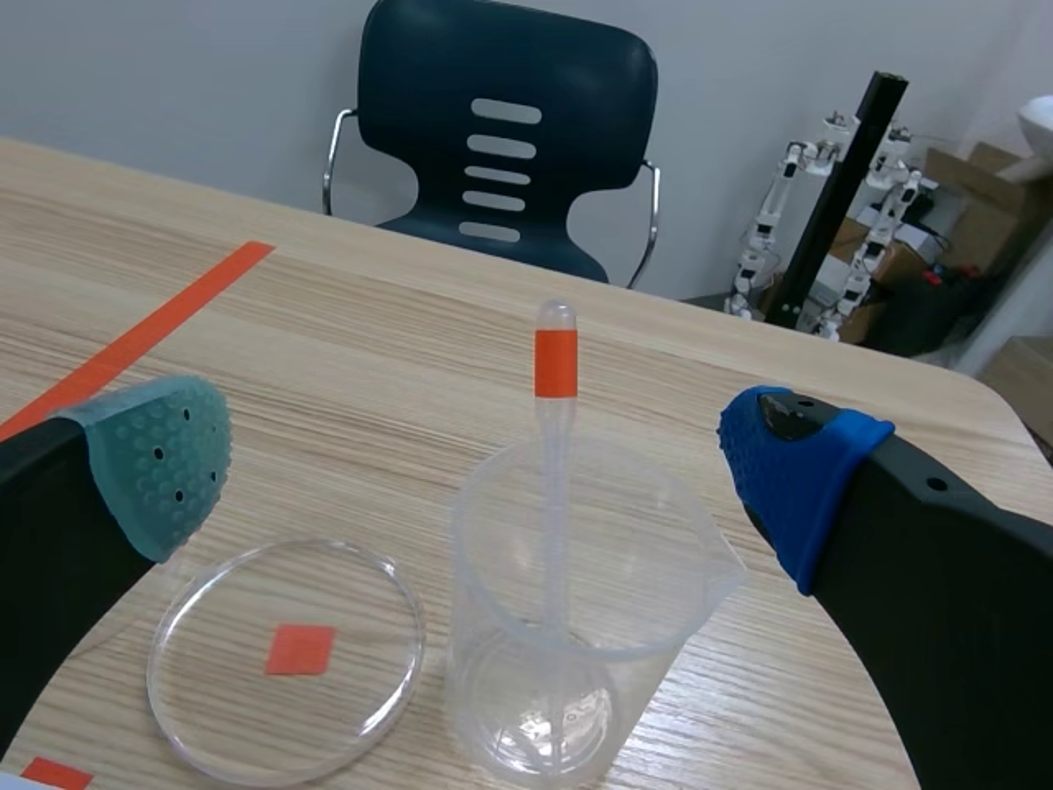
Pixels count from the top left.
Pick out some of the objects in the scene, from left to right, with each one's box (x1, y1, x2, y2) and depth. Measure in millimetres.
1. orange tape strip: [0, 242, 275, 441]; 314 mm
2. clear petri dish: [71, 551, 183, 658]; 236 mm
3. clear petri dish: [148, 538, 424, 787]; 215 mm
4. orange tape strip: [265, 624, 337, 675]; 232 mm
5. dark blue chair: [322, 0, 660, 288]; 1038 mm
6. clear plastic beaker: [446, 438, 745, 788]; 159 mm
7. cardboard box: [925, 143, 1053, 275]; 1960 mm

